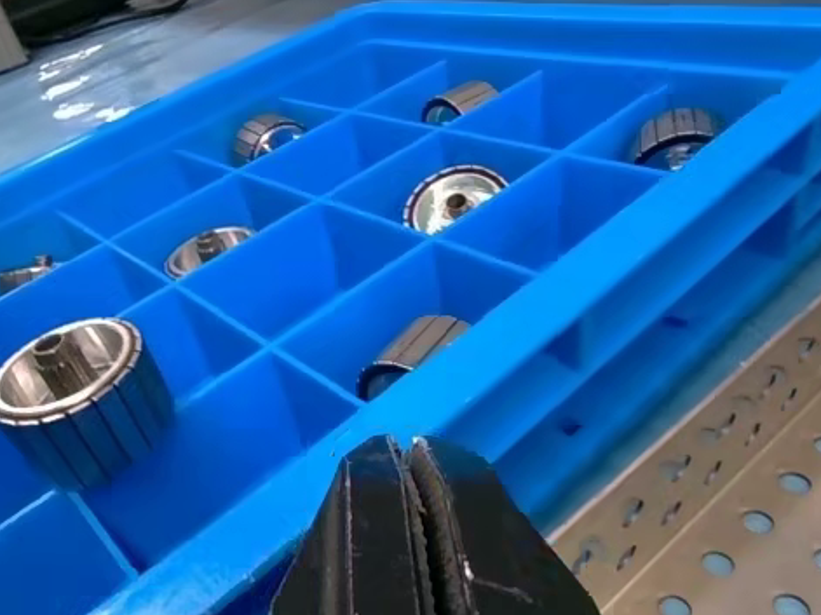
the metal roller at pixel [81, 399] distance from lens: 0.136m
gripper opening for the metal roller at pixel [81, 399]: 0.032m
